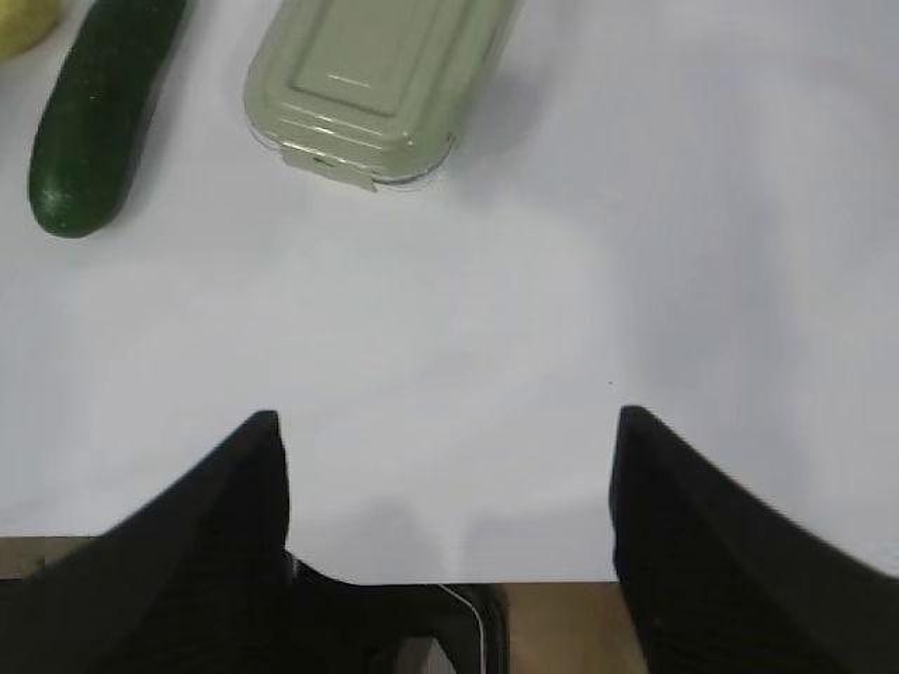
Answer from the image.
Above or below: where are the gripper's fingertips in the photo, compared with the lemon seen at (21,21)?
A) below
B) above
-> A
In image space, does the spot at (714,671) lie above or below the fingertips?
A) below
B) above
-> A
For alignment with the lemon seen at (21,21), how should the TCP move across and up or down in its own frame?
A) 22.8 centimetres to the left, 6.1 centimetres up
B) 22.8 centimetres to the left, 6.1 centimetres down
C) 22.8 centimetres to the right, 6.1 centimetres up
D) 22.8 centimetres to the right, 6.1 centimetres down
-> A
